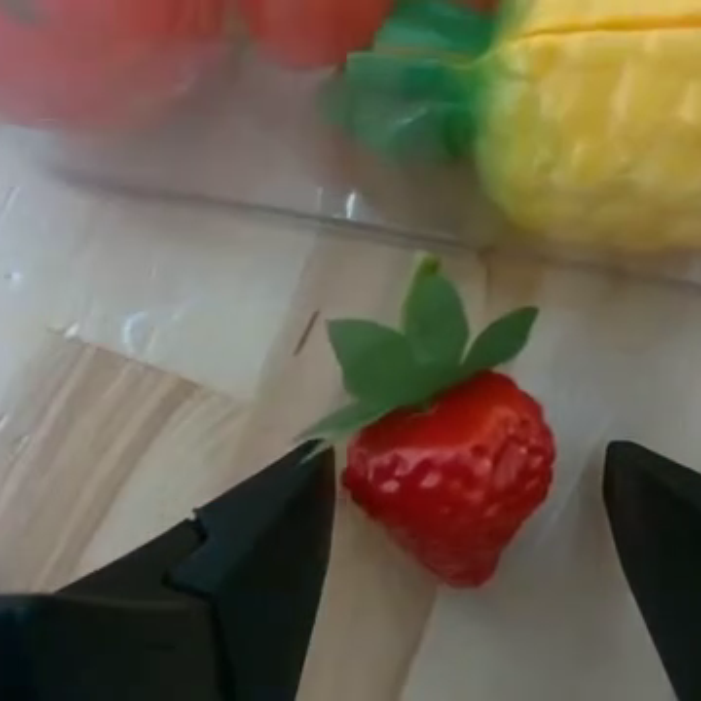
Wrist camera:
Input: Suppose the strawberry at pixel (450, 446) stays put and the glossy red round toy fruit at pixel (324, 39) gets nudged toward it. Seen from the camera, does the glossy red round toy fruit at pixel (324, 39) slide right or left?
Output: right
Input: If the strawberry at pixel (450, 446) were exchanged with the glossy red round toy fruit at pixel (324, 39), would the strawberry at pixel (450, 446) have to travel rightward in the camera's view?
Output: no
